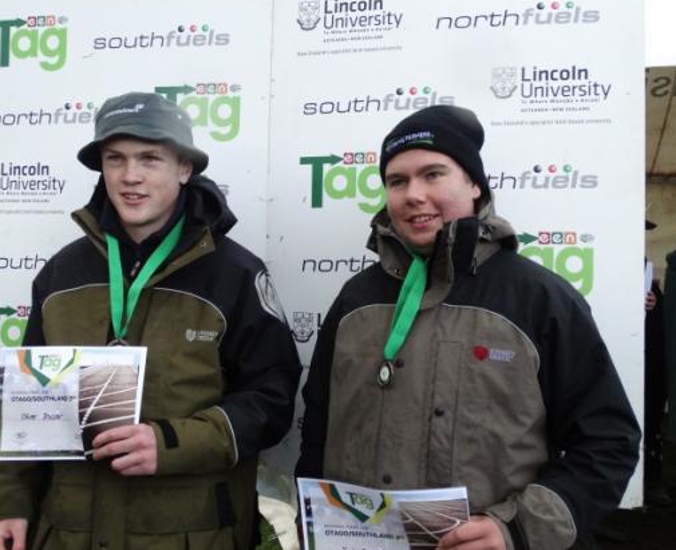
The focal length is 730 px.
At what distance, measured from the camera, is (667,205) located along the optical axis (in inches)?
260

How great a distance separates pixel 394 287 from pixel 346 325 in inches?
6.5

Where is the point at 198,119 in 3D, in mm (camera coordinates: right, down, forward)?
(-564, -629, 2936)

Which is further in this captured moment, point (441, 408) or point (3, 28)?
point (3, 28)

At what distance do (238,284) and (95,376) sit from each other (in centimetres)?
49

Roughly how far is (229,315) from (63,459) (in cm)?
60

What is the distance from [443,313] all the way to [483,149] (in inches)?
43.4

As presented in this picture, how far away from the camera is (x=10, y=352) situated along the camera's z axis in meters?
1.99

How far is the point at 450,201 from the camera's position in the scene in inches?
73.7

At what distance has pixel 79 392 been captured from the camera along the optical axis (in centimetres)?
193

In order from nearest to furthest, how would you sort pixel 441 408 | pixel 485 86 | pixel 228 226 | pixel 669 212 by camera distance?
pixel 441 408 → pixel 228 226 → pixel 485 86 → pixel 669 212

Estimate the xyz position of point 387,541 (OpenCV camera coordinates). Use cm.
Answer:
(12, 64, 176)

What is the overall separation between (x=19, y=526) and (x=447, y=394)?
1.28m

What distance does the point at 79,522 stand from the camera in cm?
198

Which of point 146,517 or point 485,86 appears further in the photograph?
point 485,86

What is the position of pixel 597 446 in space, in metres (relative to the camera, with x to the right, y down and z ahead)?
(0.60, 0.39, 1.70)

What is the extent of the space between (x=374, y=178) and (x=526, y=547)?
61.0 inches

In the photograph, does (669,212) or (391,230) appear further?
(669,212)

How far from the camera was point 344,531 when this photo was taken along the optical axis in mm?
1794

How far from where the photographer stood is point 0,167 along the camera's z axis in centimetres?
308

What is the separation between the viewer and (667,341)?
147 inches

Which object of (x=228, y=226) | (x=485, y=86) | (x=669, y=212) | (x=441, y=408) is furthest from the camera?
(x=669, y=212)

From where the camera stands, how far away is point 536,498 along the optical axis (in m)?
1.66
